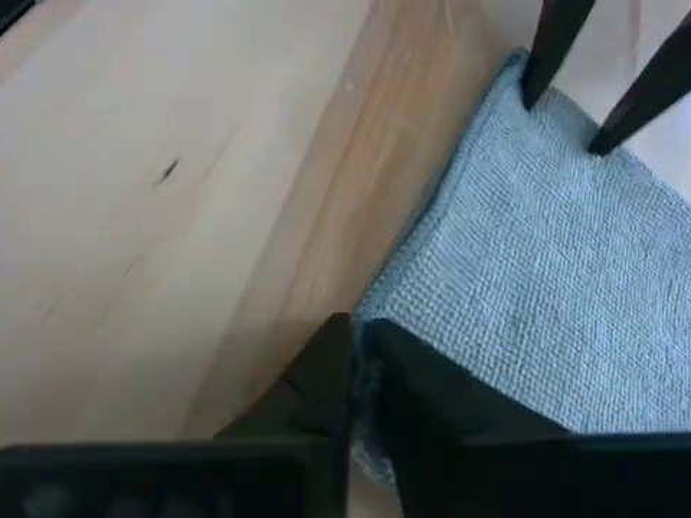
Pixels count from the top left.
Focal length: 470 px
The additional distance from the camera to the surface at (681, 29), beyond the surface at (415, 274), is 4.6 centimetres.
Of the two, the surface at (559, 285) and the surface at (82, 241), the one nearest the camera is the surface at (82, 241).
The Euclidean distance from the surface at (213, 230) to the surface at (559, 285) measures 8.6 centimetres.
Out of the surface at (213, 230) and the surface at (523, 370), the one further from the camera is the surface at (523, 370).
